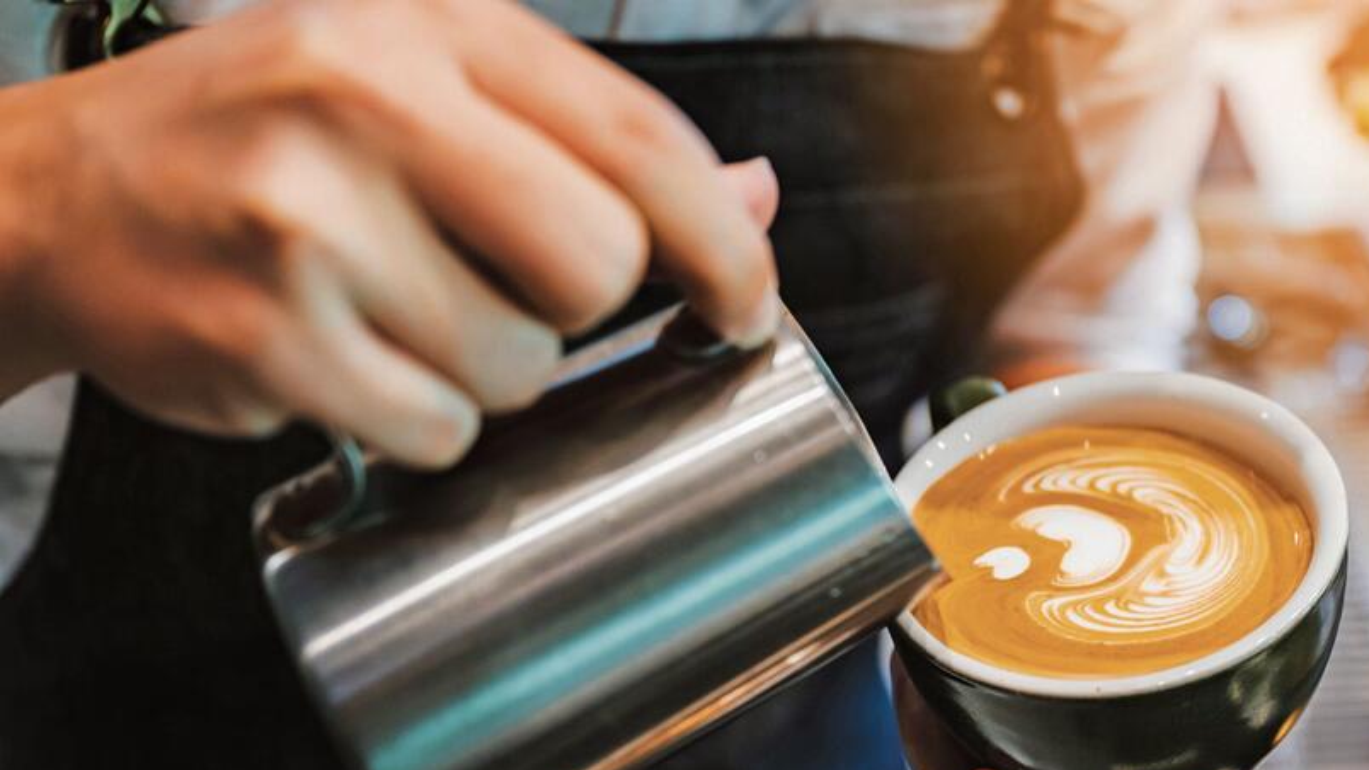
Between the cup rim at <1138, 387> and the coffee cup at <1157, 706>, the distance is 4.0 inches.
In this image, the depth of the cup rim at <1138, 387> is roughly 17.5 inches.
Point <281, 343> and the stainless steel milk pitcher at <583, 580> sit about 2.9 inches from each other.
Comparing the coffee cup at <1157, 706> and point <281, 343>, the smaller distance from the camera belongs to point <281, 343>.
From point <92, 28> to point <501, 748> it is 9.2 inches.
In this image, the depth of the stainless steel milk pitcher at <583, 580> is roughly 13.2 inches.
